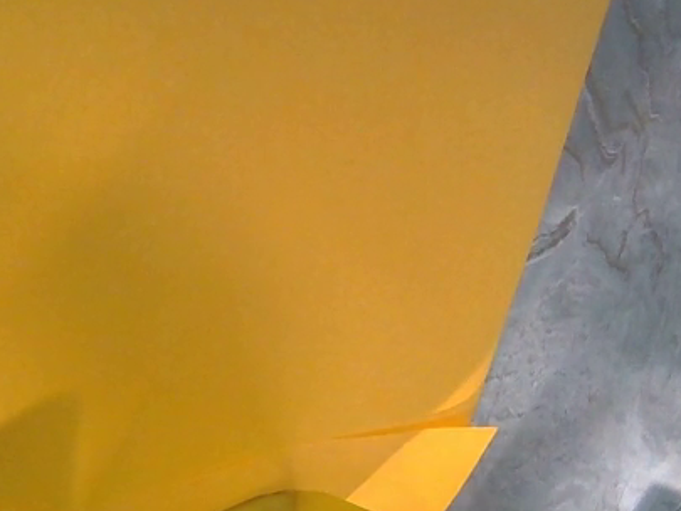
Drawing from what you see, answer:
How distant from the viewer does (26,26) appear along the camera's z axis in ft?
0.153

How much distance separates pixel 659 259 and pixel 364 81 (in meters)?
0.172

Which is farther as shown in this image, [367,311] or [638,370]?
[638,370]

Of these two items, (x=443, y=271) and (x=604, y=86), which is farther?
(x=604, y=86)

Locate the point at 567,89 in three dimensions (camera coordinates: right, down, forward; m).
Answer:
(0.041, -0.030, 0.125)

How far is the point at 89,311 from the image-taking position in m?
0.058

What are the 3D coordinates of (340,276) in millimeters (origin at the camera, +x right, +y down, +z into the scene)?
(0, 3, 88)

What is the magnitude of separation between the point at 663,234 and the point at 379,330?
148 mm

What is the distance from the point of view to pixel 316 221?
0.081 metres

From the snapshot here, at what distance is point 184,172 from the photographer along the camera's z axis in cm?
6.3

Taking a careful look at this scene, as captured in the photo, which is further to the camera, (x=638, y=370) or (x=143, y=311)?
(x=638, y=370)

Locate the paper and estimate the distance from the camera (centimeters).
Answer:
(236, 180), 6.9 centimeters

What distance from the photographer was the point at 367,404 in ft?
0.333

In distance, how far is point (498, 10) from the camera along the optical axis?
0.328ft

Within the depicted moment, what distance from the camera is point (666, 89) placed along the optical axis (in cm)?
16.9

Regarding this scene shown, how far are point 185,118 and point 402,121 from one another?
0.036 m

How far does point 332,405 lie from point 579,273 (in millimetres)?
89

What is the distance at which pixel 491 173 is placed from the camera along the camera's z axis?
112 millimetres
